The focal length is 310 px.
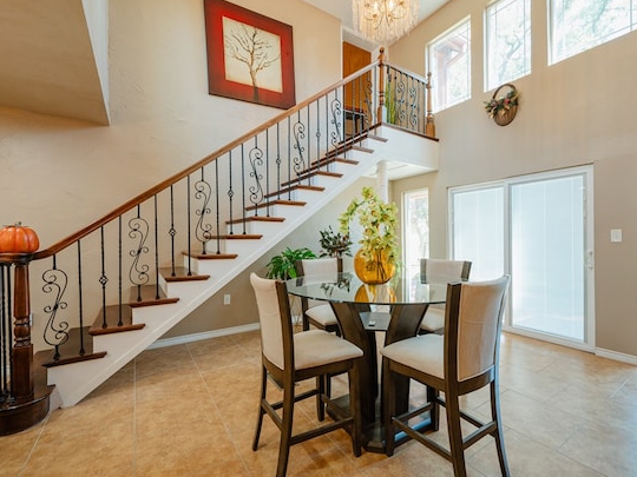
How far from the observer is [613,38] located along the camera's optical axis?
292 centimetres

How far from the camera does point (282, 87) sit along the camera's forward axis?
443cm

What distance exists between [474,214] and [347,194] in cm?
204

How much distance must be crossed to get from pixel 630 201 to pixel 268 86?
4.35 metres

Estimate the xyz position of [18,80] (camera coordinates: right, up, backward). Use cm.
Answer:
(-233, 123, -253)

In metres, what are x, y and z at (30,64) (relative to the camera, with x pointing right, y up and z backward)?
(-2.06, 1.25, -2.32)

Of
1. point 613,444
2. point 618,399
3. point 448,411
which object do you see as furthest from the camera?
point 618,399

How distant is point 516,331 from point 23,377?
4.79 m

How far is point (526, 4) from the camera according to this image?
145 inches

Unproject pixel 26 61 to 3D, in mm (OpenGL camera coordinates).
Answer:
(-2056, 1251, -2291)

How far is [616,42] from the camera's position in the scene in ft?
9.42

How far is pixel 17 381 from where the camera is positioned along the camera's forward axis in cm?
222

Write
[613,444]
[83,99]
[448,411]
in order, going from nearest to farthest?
[448,411], [613,444], [83,99]

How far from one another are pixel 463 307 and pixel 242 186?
3.33 metres

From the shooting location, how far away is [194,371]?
3010 millimetres

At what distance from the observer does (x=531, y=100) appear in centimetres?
355

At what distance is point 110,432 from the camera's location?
6.93 feet

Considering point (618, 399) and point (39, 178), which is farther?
point (39, 178)

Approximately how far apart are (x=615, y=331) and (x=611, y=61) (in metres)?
2.68

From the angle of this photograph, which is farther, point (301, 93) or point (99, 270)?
point (301, 93)

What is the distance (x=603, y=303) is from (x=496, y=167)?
6.36 ft

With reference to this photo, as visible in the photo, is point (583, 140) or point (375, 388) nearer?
point (375, 388)

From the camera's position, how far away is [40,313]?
3157mm
